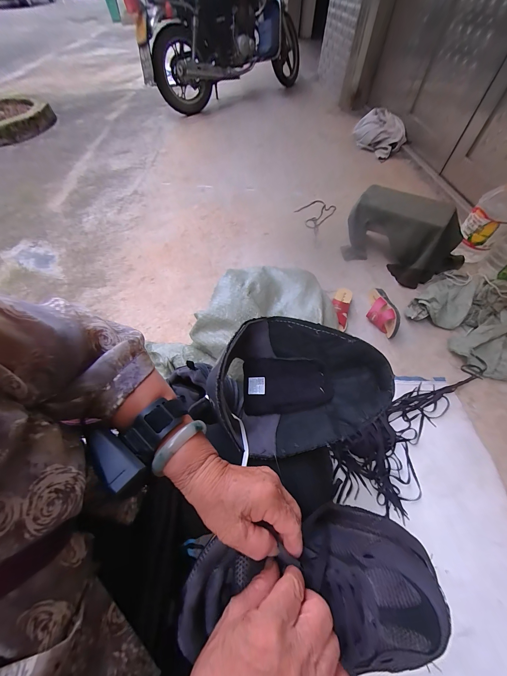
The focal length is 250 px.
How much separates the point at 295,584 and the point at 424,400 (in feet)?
2.606

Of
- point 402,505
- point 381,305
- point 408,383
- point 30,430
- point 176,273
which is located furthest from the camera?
point 176,273

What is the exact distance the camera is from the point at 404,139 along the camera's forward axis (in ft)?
6.029

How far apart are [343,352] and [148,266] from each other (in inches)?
48.99

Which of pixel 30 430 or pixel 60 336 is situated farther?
pixel 60 336

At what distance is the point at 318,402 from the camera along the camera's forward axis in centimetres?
35.2

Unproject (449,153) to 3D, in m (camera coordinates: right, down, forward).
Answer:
(1.229, -1.155, 1.588)

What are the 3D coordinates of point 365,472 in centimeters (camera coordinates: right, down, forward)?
(30.9, 37.2, 69.9)

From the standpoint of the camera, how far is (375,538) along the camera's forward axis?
11.64 inches

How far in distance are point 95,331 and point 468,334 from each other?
1.168m

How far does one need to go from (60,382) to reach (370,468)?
757mm

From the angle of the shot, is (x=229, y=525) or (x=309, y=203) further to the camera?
(x=309, y=203)

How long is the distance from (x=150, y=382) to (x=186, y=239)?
48.66 inches

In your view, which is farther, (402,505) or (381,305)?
(381,305)

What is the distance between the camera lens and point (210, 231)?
1369mm

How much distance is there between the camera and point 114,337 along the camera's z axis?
275mm

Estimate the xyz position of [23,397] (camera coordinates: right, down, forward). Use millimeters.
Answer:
(-181, 47, 199)

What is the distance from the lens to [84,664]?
21.1cm

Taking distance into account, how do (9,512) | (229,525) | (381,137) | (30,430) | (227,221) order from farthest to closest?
(381,137), (227,221), (229,525), (30,430), (9,512)

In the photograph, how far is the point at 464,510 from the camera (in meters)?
0.645

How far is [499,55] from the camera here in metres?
1.229

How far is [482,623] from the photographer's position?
55.0cm

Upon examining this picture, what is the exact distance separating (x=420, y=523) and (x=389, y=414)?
26.9cm
